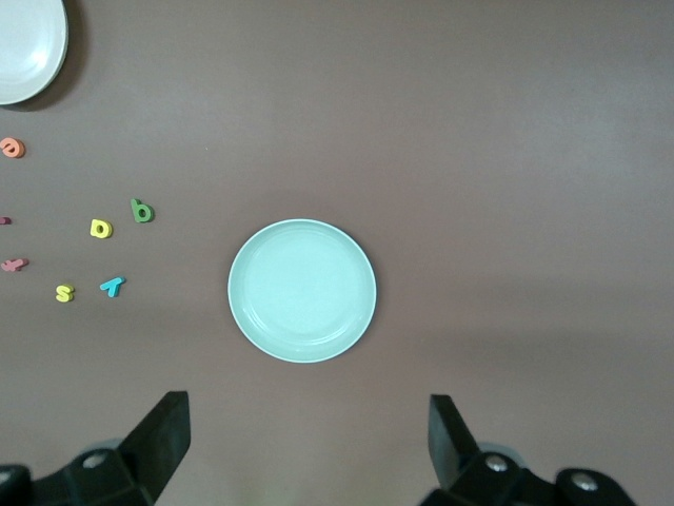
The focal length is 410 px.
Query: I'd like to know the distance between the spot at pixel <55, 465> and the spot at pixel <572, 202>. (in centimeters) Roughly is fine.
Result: ~86 centimeters
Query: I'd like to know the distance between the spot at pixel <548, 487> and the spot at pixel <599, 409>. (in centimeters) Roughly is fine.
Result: ~60 centimeters
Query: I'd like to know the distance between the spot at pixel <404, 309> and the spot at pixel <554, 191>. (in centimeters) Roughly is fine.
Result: ~25 centimeters
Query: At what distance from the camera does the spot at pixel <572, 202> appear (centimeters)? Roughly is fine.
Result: ~53 centimeters
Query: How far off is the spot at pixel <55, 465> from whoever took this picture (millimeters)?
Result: ~643 millimeters
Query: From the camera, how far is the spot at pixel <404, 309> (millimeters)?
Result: ~566 millimeters
